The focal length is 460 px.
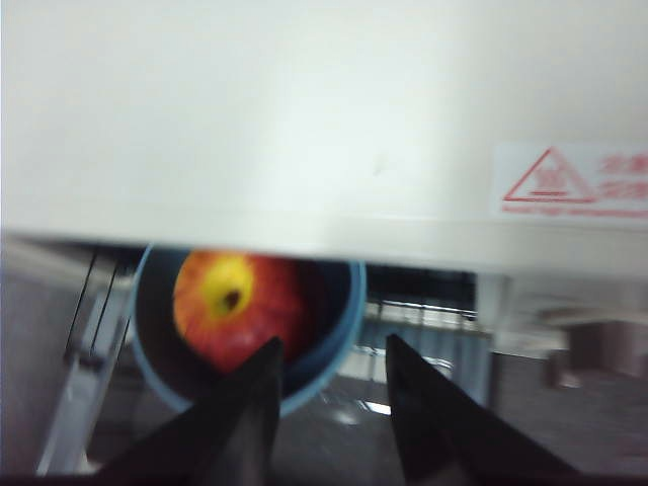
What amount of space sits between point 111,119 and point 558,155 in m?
0.141

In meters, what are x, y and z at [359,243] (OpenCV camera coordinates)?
(0.007, 0.001, 0.122)

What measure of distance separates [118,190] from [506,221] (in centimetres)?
11.8

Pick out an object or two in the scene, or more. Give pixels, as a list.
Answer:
- bowl (349,304)
- apple (239,304)

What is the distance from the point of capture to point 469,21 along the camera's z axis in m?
0.134

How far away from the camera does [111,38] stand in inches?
6.77

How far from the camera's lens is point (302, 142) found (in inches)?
5.36

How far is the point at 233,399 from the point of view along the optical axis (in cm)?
8.8

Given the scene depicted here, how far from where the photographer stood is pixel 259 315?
0.684ft

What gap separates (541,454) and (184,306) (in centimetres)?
17.9

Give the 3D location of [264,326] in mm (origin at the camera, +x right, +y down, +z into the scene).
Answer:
(-31, 39, 207)

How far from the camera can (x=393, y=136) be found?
12.9 cm

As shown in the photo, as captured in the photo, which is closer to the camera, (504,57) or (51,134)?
(504,57)

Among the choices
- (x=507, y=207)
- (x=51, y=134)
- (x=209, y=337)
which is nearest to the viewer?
(x=507, y=207)

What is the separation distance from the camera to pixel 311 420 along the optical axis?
1.030 ft

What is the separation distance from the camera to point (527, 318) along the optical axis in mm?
161

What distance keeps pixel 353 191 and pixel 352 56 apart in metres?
0.045

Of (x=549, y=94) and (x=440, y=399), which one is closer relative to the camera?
(x=440, y=399)
